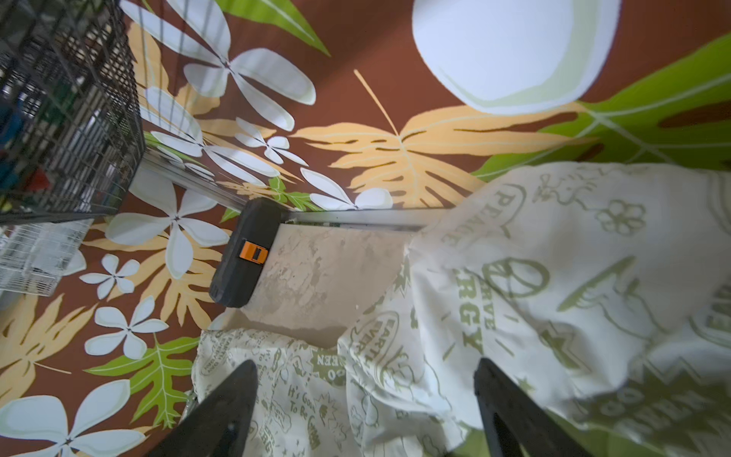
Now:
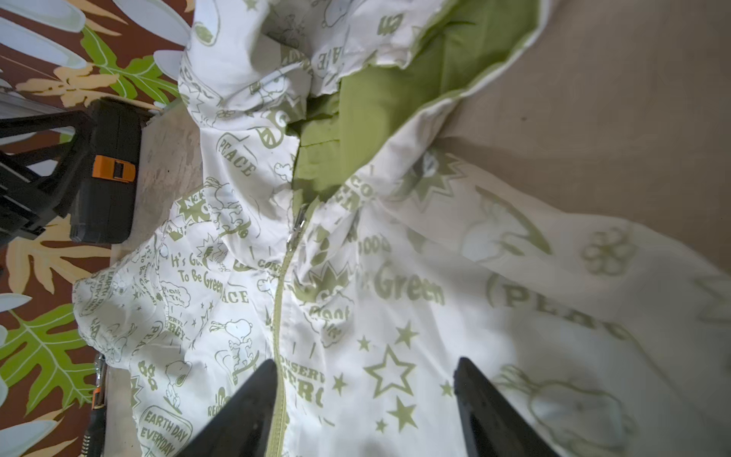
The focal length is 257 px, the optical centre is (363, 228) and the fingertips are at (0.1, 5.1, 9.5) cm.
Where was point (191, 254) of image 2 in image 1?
[305, 393]
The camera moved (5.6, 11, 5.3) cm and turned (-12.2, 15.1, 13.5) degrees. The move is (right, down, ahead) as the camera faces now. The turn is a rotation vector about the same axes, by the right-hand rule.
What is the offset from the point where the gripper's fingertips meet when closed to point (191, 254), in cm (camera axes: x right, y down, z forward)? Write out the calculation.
Same point in image 1: (305, 393)
Lens distortion: small, but non-square pixels can throw off triangulation
Depth ≈ 26.4 cm
Right of the camera = (x − centre x) × depth ÷ focal length = (191 − 363) × 26.4 ÷ 257 = -17.7 cm
Down from the camera = (y − centre y) × depth ÷ focal length = (254 − 228) × 26.4 ÷ 257 = 2.7 cm
Offset = (right, down, depth) − fingertips = (-17.7, 2.7, 26.4) − (0.1, 5.1, 9.5) = (-17.8, -2.4, 16.9) cm
If I closed now, would that point be between the fingertips? no
